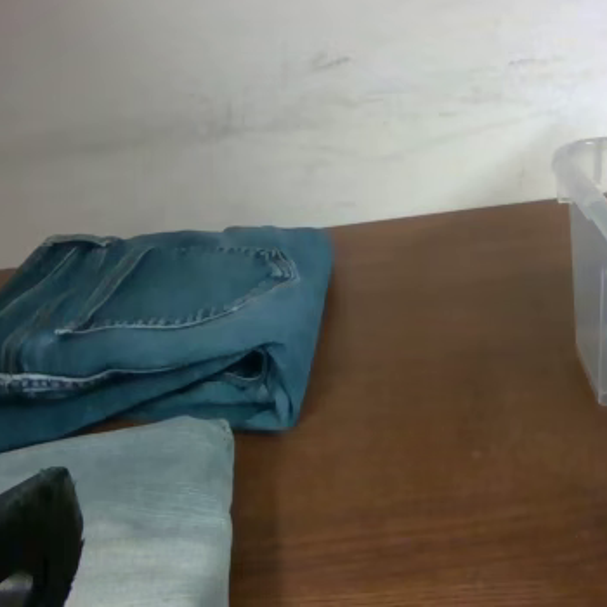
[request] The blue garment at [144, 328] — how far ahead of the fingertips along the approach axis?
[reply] Approx. 10.0 inches
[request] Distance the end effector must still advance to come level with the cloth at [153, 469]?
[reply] Approx. 5.7 inches
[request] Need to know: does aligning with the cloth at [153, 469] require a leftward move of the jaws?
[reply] Yes
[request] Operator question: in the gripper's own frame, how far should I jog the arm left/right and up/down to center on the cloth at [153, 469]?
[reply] Left 4.0 inches, down 5.1 inches
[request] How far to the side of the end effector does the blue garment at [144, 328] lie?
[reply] Left 5.5 inches
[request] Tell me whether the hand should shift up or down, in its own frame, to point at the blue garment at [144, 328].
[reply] Down
